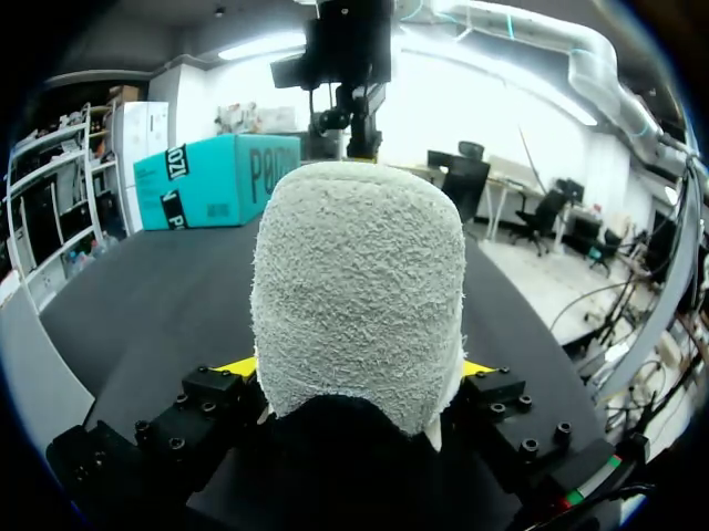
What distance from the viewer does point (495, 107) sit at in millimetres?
2307

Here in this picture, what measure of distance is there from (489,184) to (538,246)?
3.467 feet

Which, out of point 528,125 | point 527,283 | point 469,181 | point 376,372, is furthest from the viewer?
point 528,125

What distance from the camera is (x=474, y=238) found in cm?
249.6

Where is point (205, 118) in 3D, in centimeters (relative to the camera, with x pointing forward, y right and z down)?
(241.2, -228.4, -232.4)

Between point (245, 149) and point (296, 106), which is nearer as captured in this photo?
point (245, 149)

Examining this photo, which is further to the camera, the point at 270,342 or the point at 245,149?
the point at 245,149

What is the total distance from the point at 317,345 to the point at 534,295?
7.110 feet

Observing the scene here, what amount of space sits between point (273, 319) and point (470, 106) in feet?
11.890

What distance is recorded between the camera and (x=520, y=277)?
1840 millimetres

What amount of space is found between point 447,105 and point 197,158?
3.290 meters

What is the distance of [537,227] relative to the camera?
7.607ft

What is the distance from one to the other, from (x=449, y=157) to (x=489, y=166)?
78.4 centimetres

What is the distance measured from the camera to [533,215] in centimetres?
230.0

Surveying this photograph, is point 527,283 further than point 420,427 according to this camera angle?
Yes

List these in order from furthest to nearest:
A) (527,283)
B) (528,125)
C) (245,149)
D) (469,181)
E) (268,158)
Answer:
1. (528,125)
2. (469,181)
3. (527,283)
4. (268,158)
5. (245,149)

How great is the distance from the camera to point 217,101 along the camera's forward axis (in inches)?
92.40

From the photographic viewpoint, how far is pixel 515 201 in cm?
276.0

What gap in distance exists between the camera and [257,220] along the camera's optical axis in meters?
0.387

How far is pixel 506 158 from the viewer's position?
2639mm

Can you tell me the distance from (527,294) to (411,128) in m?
2.390

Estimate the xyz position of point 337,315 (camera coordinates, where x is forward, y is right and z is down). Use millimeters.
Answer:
(57, -5, 11)

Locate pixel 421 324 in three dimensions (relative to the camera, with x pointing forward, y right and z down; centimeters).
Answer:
(5.9, 1.7, 1.4)
